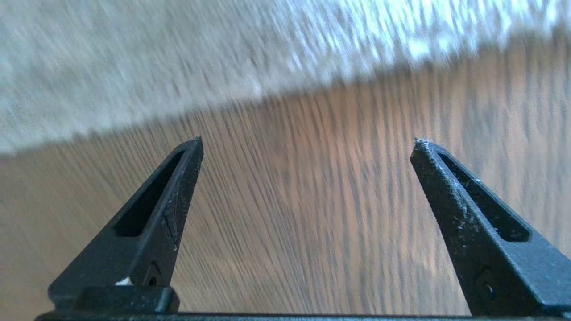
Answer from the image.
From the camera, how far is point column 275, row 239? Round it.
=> 20 cm
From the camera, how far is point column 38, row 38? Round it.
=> 17 cm
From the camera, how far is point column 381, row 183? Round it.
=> 17 cm
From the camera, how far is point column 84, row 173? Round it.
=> 22 cm
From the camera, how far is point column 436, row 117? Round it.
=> 15 cm
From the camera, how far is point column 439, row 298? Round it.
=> 19 cm
